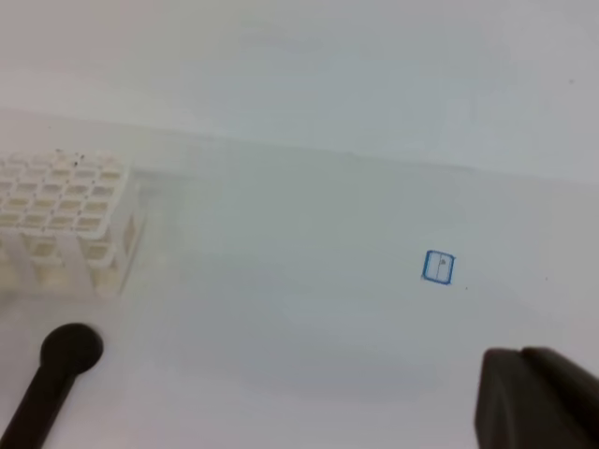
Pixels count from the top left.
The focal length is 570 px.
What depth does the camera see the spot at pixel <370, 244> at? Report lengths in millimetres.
520 mm

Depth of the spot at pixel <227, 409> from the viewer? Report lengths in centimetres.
39.5 cm

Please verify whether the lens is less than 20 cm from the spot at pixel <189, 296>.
no

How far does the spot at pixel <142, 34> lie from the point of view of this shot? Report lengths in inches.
21.6 in

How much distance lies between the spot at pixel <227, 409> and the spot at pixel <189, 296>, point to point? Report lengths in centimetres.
10.4 cm

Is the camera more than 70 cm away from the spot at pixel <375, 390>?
no

